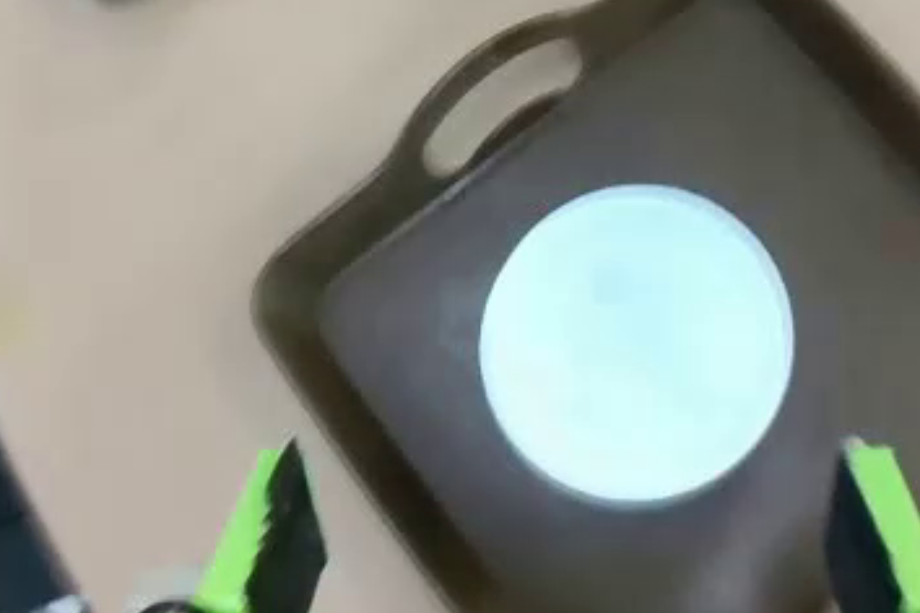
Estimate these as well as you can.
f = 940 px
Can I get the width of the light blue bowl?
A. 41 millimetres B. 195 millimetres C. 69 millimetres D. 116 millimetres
D.
